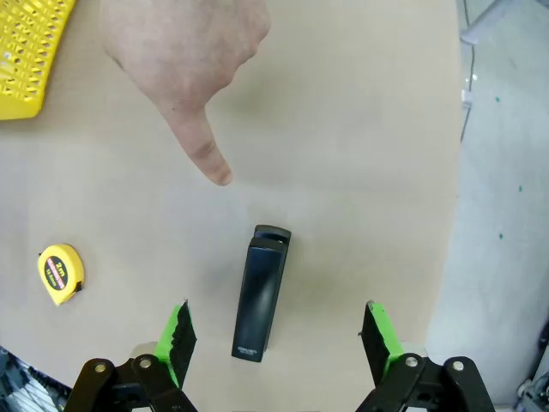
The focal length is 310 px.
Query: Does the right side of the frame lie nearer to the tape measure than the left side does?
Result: No.
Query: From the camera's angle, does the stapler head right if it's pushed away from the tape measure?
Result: Yes.
